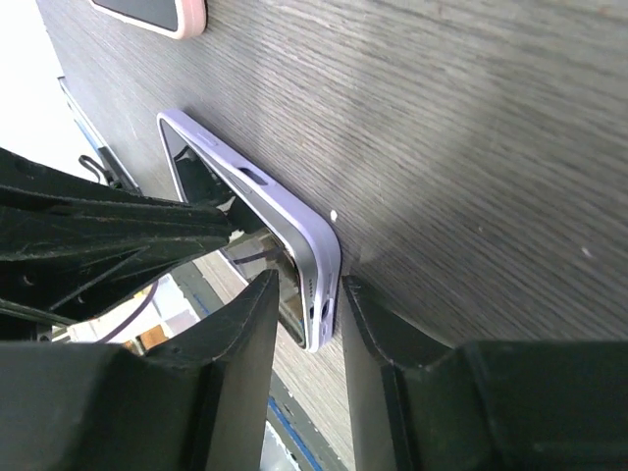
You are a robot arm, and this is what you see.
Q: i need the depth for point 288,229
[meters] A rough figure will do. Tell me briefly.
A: From where the picture was taken, point 288,229 is about 0.14 meters away.
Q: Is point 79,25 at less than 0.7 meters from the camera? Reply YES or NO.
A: YES.
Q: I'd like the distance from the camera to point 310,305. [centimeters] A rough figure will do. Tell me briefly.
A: Point 310,305 appears at a camera distance of 15 centimeters.
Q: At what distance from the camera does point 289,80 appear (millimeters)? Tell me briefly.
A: Point 289,80 appears at a camera distance of 128 millimeters.
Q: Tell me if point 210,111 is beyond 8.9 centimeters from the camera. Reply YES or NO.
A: YES.
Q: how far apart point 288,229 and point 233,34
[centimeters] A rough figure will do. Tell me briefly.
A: As the crow flies, point 288,229 to point 233,34 is 8 centimeters.
